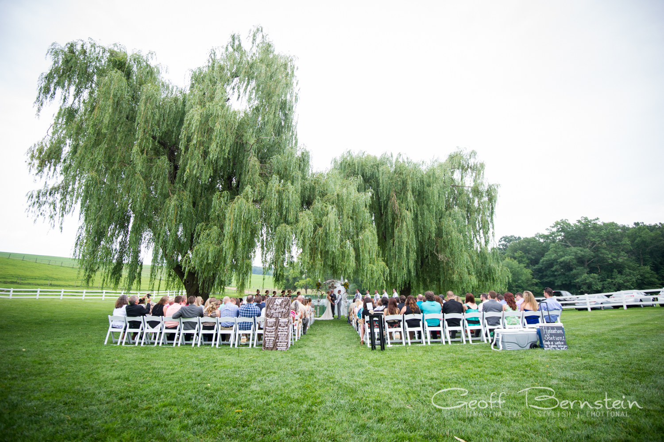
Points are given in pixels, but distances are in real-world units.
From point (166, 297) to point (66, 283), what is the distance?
43.9m

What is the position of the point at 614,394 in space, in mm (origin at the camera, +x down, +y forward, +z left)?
(1971, 3570, -3214)

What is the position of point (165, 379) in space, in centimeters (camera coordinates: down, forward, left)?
(226, 448, 237)

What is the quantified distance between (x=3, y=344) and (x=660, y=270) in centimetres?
6607

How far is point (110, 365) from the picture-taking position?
16.9ft

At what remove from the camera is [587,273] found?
147 ft

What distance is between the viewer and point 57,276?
43844 mm

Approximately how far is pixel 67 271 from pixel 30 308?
45338mm

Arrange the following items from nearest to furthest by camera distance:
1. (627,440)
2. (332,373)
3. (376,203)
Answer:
(627,440)
(332,373)
(376,203)

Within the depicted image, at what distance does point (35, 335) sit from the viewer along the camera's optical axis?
26.0ft

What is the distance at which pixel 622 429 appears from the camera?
2791 millimetres

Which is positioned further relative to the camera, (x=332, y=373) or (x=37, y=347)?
(x=37, y=347)

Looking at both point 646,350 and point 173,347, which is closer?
point 646,350

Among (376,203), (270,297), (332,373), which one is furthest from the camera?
(376,203)

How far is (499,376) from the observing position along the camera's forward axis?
4531mm

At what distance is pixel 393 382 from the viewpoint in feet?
14.6

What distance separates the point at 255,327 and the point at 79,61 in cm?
1063

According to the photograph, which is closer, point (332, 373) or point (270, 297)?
point (332, 373)

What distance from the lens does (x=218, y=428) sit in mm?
3035

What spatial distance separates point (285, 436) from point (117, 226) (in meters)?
10.4

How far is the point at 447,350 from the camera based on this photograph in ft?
21.9

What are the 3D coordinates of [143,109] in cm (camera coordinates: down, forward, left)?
(-364, 1027, 616)

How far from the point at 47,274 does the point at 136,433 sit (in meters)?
56.3
